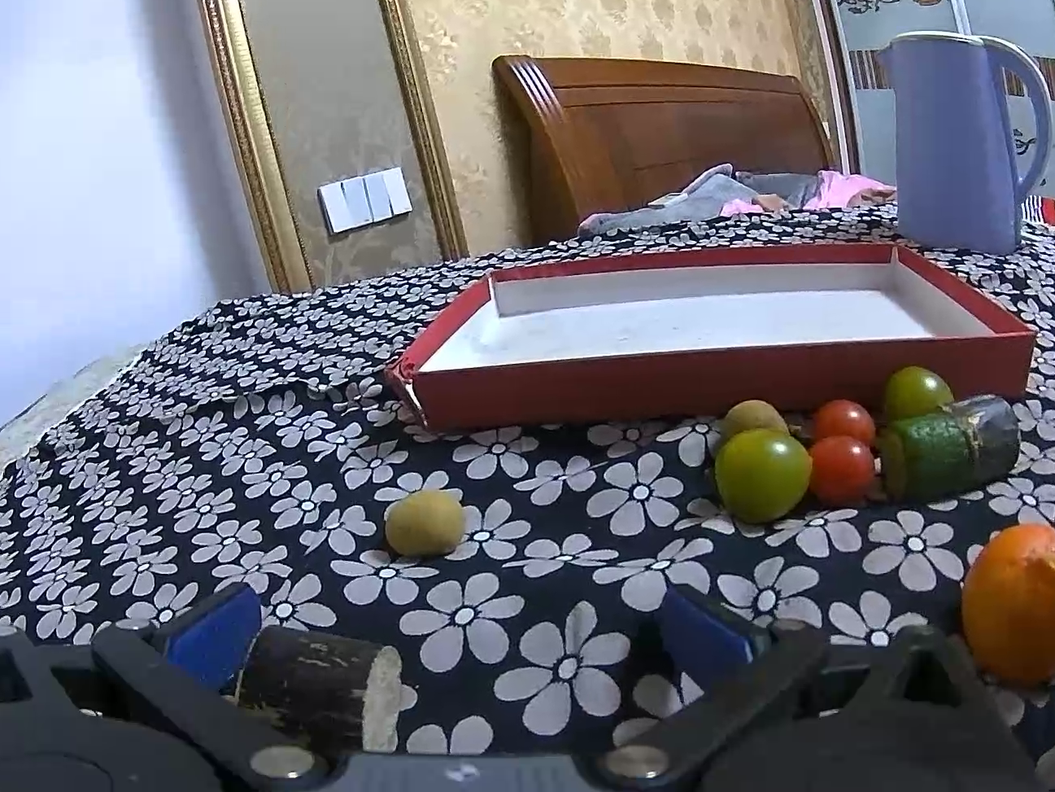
Which of the green tomato near (762, 467) or the small yellow-green fruit near (423, 526) could be slid right, as the camera sees it, without getting any closer to the other?
=> the green tomato
To push the small yellow-green fruit near (423, 526) away from the green tomato near (762, 467), which side of the small yellow-green fruit near (423, 526) does my hand go on, left or right, from the camera's view?
=> right
